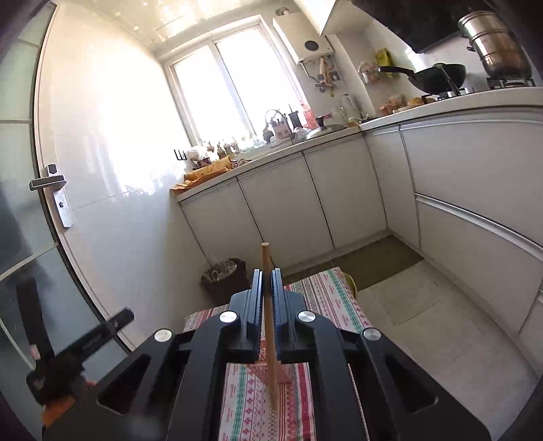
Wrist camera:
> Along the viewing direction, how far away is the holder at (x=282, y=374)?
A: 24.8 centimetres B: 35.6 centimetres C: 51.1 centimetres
B
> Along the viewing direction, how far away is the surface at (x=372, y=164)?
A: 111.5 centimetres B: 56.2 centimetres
A
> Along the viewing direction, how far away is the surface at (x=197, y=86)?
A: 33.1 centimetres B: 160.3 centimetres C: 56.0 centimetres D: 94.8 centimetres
B
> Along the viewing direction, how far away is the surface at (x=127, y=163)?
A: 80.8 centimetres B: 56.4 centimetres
A
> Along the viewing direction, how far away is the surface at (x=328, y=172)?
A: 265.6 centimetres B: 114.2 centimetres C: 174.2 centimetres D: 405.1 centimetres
B
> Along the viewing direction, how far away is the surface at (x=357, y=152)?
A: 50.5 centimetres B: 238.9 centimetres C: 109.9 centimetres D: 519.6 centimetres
C
